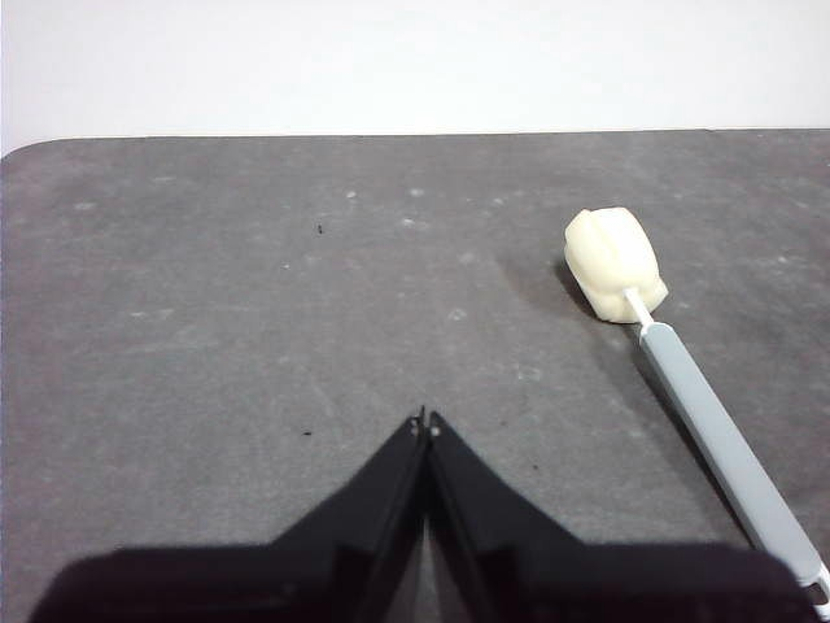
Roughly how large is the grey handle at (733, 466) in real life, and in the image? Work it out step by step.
True span ≈ 14.6 cm
Edges: (644, 328), (809, 583)
Span in pixels = √((809 − 644)² + (583 − 328)²) = 304 px
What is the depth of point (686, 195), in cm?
58.2
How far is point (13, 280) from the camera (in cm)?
40.3
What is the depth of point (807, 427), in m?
0.310
